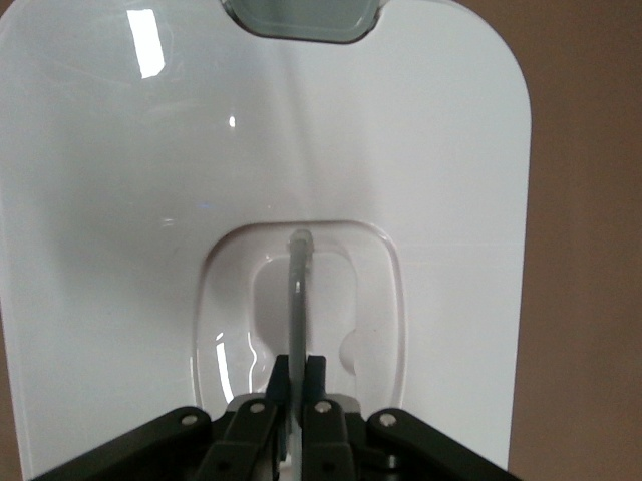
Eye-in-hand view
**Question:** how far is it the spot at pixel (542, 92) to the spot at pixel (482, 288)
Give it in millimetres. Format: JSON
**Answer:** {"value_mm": 318}

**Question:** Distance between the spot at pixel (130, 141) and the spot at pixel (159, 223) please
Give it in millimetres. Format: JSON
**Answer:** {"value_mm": 34}

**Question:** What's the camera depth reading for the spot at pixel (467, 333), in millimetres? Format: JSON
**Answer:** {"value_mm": 192}

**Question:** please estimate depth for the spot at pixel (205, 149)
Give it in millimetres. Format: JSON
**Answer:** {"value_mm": 158}

